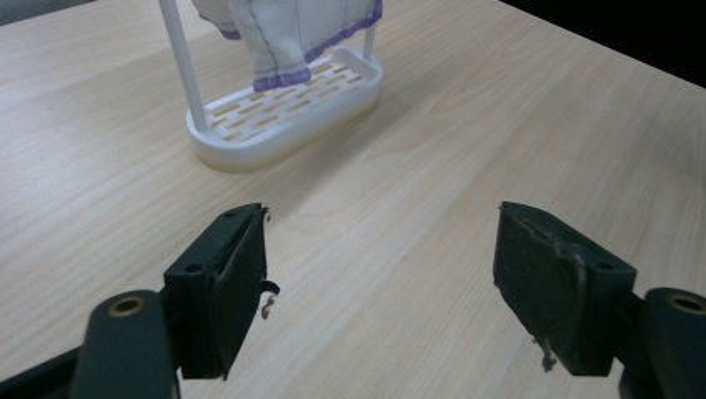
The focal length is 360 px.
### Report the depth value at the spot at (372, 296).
About 20.7 centimetres

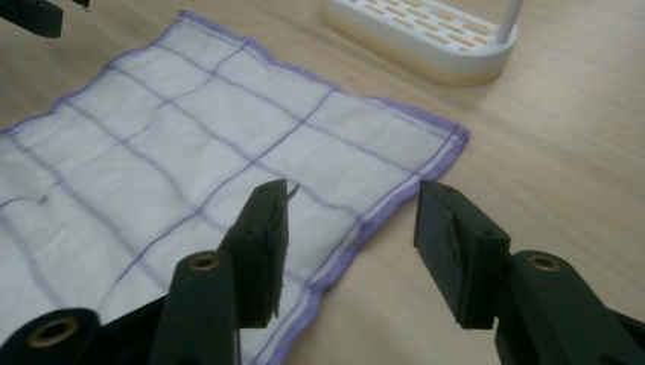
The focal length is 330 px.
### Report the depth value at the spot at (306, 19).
About 30.1 centimetres

